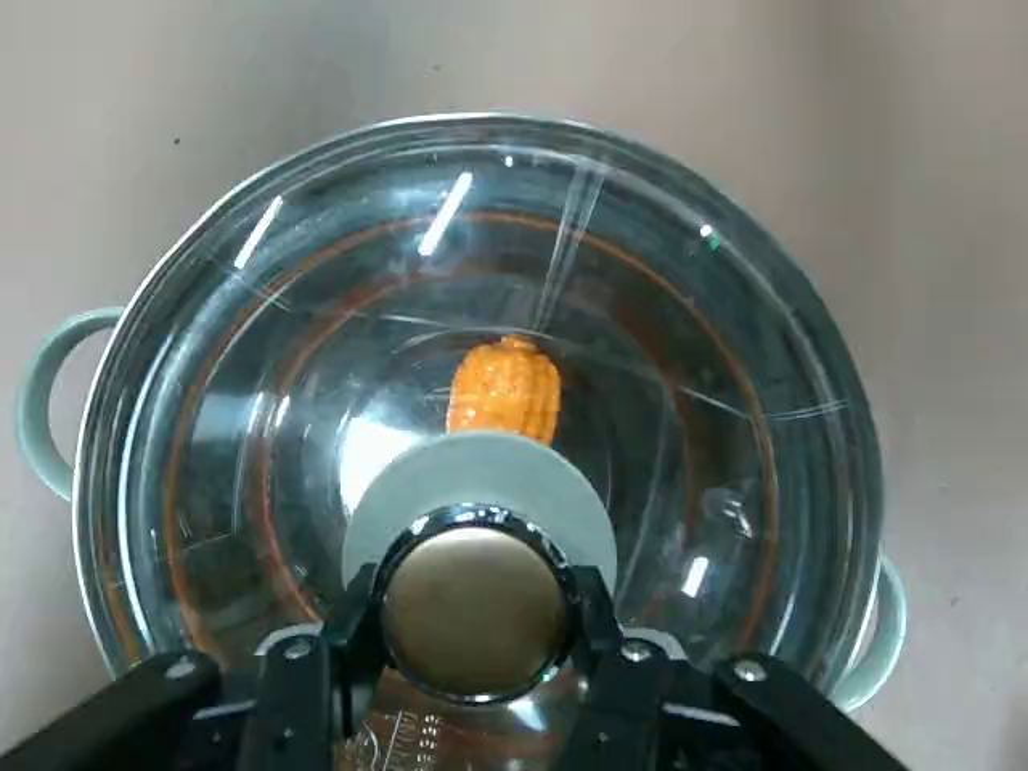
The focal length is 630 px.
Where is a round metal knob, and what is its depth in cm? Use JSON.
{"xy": [473, 606], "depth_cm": 12.8}
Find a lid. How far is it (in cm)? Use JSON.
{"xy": [540, 273], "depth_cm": 20.4}
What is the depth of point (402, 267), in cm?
20.3
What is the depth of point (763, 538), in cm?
19.6
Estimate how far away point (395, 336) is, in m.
0.221
